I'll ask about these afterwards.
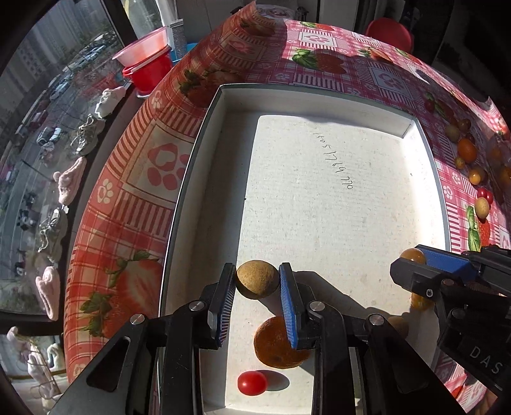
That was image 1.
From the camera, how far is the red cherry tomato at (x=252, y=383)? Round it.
4 inches

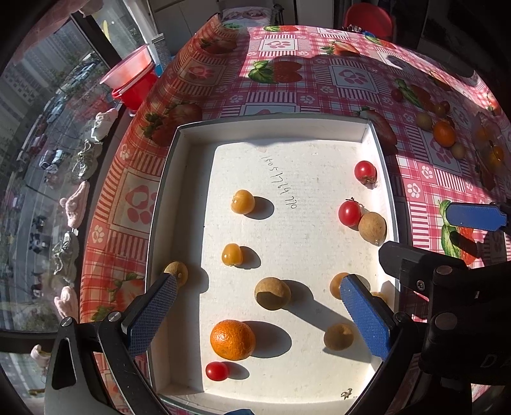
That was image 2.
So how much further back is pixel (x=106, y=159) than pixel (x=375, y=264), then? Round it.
28 inches

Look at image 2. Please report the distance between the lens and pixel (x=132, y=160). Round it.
8 inches

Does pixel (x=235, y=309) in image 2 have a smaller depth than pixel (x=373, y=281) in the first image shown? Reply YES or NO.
NO

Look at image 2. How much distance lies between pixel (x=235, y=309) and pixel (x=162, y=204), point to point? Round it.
5 inches

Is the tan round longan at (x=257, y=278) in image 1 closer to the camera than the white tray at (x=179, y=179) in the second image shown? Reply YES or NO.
YES

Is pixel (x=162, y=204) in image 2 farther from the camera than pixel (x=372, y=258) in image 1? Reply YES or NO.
YES

